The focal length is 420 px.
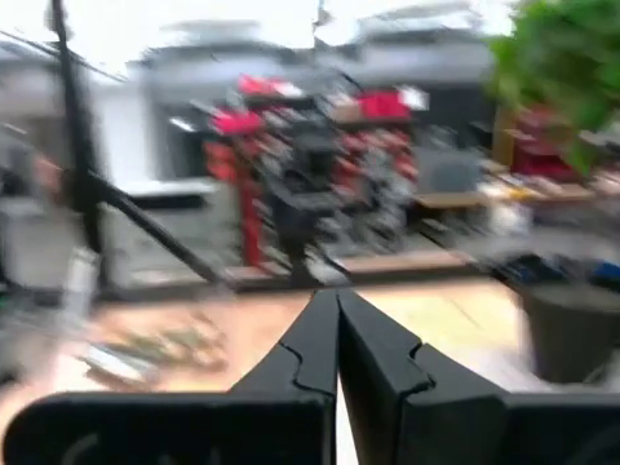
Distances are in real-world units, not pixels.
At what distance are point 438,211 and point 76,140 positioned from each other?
7.323 feet

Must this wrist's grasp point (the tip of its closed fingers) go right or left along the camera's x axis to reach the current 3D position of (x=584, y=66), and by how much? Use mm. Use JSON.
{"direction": "right", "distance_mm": 224}

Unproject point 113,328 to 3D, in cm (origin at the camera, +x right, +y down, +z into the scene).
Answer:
(-29.1, 14.2, 60.2)

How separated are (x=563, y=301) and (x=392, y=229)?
74.17 inches

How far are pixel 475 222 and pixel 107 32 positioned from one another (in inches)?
148.54

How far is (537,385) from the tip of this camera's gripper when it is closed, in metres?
0.434

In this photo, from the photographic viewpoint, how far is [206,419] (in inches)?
1.37

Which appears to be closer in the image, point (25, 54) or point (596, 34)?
point (596, 34)

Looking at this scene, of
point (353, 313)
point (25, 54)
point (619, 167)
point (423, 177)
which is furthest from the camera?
point (25, 54)

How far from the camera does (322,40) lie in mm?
4022

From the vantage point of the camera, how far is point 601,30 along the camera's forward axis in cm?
32.7

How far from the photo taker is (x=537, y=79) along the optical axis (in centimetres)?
39.0

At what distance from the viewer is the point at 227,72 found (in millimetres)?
4060

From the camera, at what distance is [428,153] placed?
218.0cm

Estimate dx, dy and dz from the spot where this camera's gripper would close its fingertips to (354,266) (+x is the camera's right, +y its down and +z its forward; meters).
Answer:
(0.077, 0.046, 0.693)

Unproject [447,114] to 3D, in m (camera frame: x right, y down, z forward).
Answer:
(1.248, -1.077, 3.846)

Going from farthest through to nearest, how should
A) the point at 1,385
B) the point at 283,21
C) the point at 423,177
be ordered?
the point at 283,21 > the point at 423,177 > the point at 1,385

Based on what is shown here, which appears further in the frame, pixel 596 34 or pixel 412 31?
pixel 412 31

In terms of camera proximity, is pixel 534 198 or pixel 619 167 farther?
pixel 619 167

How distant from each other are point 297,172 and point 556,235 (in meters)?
3.472

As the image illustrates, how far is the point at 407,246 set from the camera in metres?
2.379

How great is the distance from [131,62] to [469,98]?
3217mm

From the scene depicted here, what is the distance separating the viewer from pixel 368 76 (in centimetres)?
410.2

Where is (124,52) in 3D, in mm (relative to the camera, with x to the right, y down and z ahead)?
(-1785, -1732, 3934)

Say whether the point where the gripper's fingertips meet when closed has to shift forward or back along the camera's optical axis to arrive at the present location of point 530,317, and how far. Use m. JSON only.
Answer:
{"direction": "forward", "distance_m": 0.332}

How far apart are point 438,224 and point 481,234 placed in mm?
953

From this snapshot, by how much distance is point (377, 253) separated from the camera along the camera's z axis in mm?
2341
